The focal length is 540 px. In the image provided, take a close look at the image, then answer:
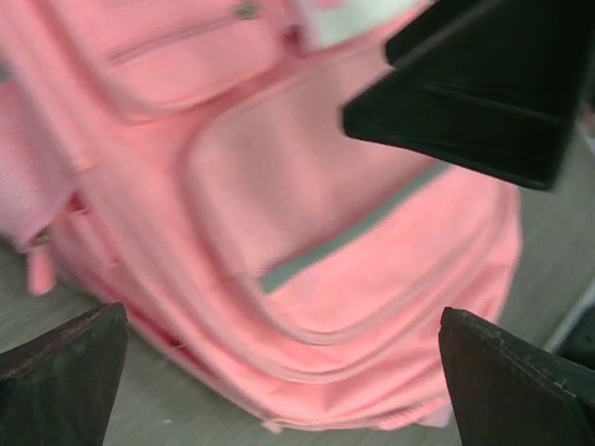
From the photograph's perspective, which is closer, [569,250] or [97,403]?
[97,403]

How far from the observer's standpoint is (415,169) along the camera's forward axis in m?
0.35

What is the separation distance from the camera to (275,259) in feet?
0.96

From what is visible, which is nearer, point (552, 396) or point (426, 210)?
point (552, 396)

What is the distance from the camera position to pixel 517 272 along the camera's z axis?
53.9 cm

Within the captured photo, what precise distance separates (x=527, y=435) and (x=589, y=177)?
64.7cm

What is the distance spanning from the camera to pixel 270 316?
0.28 m

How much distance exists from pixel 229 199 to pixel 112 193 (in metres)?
0.06

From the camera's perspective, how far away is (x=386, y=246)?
32.7cm

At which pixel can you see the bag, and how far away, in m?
(261,199), 0.296 m

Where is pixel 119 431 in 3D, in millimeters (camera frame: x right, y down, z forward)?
(-109, 128, 321)

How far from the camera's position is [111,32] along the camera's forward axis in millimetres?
271

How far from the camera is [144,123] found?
0.28 meters

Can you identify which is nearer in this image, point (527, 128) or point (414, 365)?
point (527, 128)

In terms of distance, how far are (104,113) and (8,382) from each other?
0.21m

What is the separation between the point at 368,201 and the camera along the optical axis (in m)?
0.33

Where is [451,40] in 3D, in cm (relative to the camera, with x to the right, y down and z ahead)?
(5.1, -6.0, 17.9)

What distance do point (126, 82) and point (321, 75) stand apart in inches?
4.76
